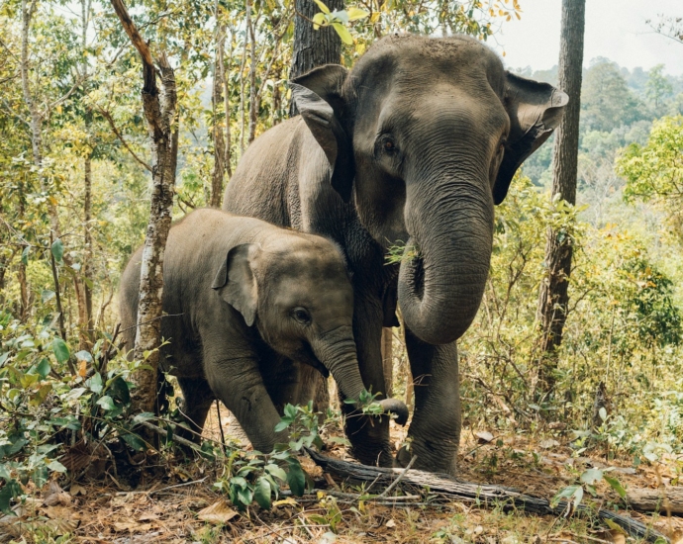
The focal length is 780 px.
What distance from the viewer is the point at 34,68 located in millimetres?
15953

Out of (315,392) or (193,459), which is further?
(315,392)

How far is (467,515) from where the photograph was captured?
387 cm

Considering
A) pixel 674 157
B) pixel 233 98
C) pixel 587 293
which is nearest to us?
pixel 587 293

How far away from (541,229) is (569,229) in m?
0.45

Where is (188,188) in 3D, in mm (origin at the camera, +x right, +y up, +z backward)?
(-2310, 1264, -11836)

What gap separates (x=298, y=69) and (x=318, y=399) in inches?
116

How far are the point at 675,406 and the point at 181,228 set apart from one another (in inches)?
178

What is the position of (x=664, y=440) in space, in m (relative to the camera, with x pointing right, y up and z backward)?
(2.26, -1.18, -5.47)

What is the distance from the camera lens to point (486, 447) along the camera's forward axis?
20.1 ft

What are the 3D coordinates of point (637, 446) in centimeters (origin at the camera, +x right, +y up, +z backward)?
(204, -120, -539)

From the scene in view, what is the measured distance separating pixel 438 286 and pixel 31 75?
15532mm

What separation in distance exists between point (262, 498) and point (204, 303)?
1.76m

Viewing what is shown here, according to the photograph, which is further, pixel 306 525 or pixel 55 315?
pixel 55 315

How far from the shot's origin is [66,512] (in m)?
3.91

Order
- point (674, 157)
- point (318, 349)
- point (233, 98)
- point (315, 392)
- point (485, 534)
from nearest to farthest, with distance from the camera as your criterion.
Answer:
point (485, 534) < point (318, 349) < point (315, 392) < point (233, 98) < point (674, 157)

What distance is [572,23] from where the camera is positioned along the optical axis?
35.8 feet

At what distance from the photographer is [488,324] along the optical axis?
11.0 metres

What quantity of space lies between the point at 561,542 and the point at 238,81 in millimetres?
9847

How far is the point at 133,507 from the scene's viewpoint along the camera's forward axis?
13.5ft

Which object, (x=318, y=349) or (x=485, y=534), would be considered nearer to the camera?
(x=485, y=534)

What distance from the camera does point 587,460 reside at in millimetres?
4582

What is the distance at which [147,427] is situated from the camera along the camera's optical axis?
4.71m
